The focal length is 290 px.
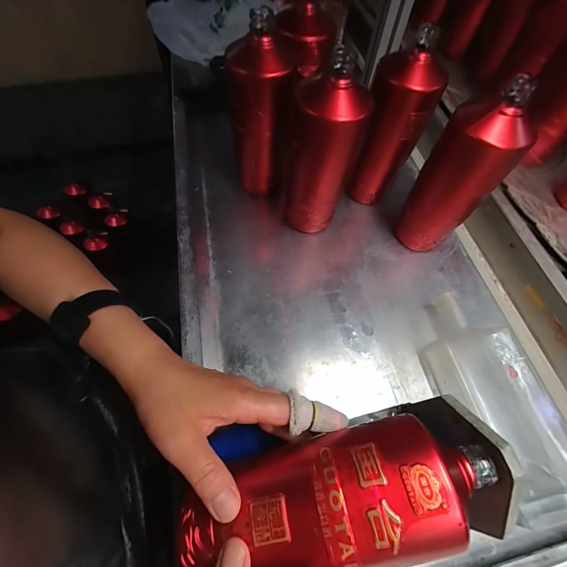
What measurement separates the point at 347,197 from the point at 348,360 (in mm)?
270

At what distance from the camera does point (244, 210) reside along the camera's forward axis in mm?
473

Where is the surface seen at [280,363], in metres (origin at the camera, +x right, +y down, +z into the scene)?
(-0.004, 0.094, 0.346)

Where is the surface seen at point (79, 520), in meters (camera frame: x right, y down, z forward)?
(-0.139, 0.162, 0.200)

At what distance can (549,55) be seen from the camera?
477mm

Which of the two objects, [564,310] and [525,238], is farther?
[525,238]

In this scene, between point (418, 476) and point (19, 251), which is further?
point (19, 251)

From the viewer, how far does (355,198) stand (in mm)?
482

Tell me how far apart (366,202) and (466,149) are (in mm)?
173

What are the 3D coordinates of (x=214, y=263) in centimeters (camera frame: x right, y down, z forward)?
(-9.7, -2.7, 41.2)

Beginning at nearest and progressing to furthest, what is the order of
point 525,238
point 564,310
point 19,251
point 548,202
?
point 19,251 < point 564,310 < point 525,238 < point 548,202

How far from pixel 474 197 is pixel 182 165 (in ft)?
1.46

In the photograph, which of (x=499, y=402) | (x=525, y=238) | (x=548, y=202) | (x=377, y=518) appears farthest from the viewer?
(x=548, y=202)

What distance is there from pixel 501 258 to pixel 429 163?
220 millimetres

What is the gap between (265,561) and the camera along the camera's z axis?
18.4cm

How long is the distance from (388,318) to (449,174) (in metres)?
0.19

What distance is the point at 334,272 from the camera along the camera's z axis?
0.42m

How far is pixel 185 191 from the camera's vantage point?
1.554 feet

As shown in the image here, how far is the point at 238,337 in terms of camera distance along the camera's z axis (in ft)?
1.18

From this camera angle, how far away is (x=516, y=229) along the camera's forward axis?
43.9 centimetres

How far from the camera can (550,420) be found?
0.29 metres

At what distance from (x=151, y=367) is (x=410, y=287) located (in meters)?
0.35

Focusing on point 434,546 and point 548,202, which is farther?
point 548,202
